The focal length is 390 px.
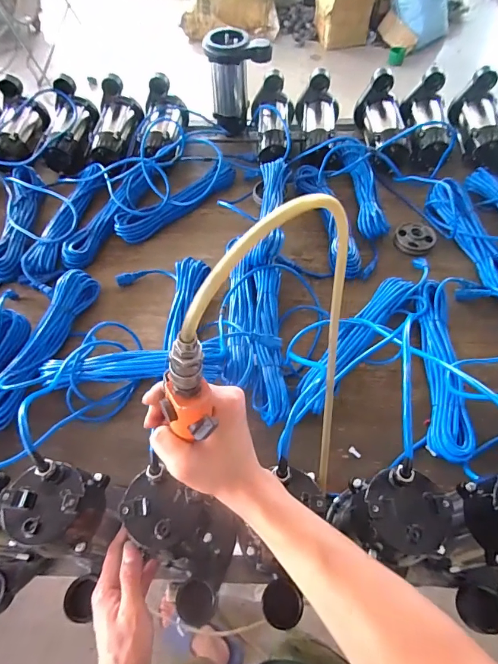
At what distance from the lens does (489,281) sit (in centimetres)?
83.6

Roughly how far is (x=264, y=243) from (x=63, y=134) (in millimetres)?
698

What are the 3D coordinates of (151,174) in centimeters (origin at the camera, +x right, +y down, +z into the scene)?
(-24.6, -39.5, 98.7)

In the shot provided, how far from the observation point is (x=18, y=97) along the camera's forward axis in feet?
3.700

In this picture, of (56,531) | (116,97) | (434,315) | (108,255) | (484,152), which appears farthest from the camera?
(116,97)

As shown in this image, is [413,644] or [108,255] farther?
[108,255]

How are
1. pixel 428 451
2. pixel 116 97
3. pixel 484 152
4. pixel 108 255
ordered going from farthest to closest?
pixel 116 97
pixel 484 152
pixel 108 255
pixel 428 451

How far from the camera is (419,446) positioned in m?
0.672

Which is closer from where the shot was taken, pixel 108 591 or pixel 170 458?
pixel 170 458

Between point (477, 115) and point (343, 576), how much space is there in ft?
4.138

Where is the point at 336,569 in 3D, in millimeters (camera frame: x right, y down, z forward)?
(69, 188, 311)

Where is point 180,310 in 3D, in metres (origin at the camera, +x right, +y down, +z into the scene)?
(-0.137, -0.042, 0.781)

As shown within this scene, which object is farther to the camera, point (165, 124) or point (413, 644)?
point (165, 124)

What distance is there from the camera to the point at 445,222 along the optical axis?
92.3 centimetres

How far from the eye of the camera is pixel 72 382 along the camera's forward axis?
686 mm

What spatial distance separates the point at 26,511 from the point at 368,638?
13.82 inches

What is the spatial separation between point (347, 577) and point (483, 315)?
698 mm

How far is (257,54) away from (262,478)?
103.1 cm

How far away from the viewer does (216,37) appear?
3.339 feet

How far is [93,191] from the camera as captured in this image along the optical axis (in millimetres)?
1007

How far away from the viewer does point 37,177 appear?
41.26 inches

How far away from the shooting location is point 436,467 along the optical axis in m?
0.649

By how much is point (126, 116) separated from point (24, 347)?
2.505 ft
